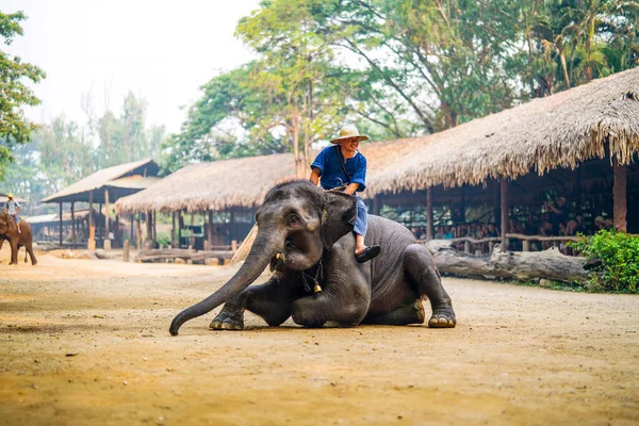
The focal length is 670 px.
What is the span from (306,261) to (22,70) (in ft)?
66.3

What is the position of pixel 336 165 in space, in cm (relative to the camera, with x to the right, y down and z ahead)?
(16, -46, 653)

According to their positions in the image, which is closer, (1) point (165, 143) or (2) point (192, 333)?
(2) point (192, 333)

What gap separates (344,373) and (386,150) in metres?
20.8

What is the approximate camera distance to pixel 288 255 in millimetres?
5668

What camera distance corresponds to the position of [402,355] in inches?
171

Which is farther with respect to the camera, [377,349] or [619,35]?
[619,35]

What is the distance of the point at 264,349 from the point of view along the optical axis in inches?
174

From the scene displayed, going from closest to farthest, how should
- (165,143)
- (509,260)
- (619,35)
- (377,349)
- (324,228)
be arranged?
1. (377,349)
2. (324,228)
3. (509,260)
4. (619,35)
5. (165,143)

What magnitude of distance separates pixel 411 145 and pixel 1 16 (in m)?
14.6

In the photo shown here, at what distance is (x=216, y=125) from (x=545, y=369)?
3475 cm

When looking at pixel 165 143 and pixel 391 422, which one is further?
pixel 165 143

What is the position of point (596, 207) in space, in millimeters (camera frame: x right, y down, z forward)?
(6991, -148, 16781)

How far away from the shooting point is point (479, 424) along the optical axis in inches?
108

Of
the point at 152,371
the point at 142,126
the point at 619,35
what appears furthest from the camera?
the point at 142,126

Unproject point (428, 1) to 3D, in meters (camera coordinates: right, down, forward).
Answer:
(4.44, -8.60, 27.09)

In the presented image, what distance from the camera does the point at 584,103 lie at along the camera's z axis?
14.6 m

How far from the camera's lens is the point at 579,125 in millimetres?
13367

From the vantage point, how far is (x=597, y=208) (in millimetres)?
16750

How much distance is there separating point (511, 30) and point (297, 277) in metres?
24.0

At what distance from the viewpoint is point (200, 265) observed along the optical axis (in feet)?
79.2

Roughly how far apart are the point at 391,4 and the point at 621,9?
8941mm

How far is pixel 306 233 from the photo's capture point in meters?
5.73
